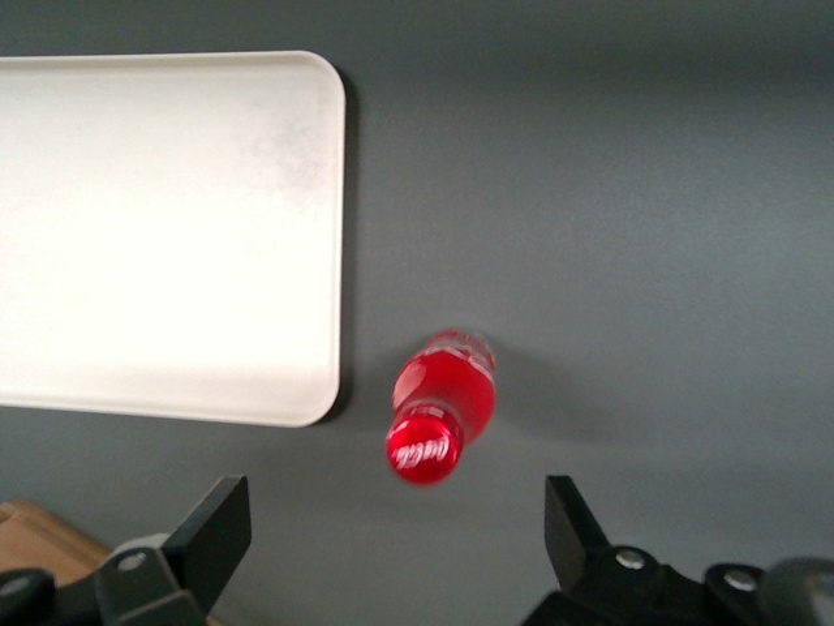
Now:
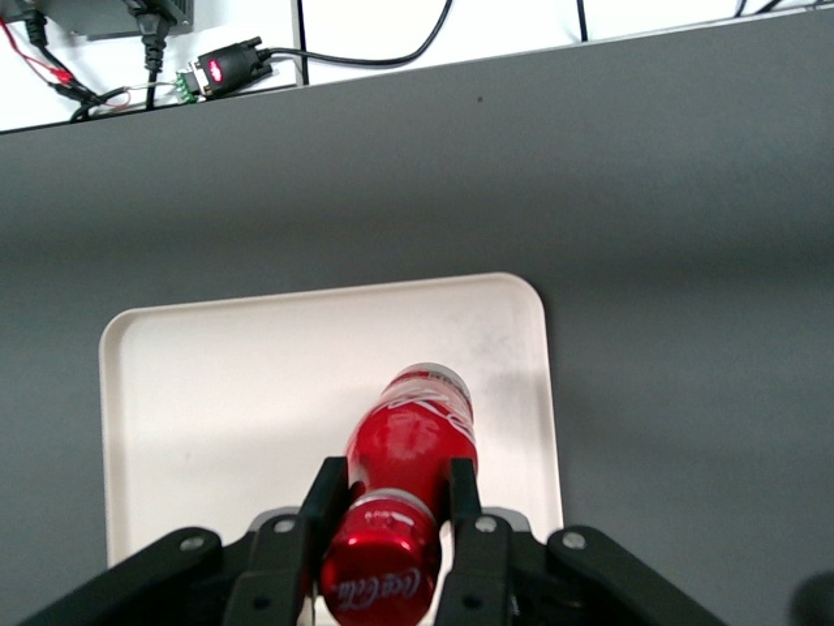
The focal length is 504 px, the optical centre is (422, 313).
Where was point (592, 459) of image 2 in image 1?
[383, 268]
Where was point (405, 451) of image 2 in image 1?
moved
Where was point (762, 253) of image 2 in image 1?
[595, 55]
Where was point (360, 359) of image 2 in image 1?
[155, 140]
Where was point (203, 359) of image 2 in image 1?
out of view
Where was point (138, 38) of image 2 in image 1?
out of view
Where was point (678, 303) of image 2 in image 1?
[496, 104]
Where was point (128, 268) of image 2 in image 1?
out of view
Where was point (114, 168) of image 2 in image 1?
out of view
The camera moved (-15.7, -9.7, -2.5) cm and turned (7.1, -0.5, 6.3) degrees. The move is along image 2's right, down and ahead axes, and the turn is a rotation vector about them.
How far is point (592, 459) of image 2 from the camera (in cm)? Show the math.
Same point in image 1: (383, 268)
Lens distortion: small
With the camera's turn undone = (383, 268) rotated by (-7.1, 0.5, -6.3) degrees = (386, 335)
Disparity in x = 386 - 592 = -206 px
Pixels from centre = 386 - 422 = -36 px
Depth = (focal length * move right - pixels from centre * move ahead) / disparity = (504 * (-15.7) - (-36) * (-2.5)) / (-206) = (-7912.8 - 90) / (-206) = -8002.8 / (-206) = 38.8 cm
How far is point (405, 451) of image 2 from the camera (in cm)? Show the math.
Same point in image 1: it moved, so can't triangulate
Depth ~ 15.0 cm
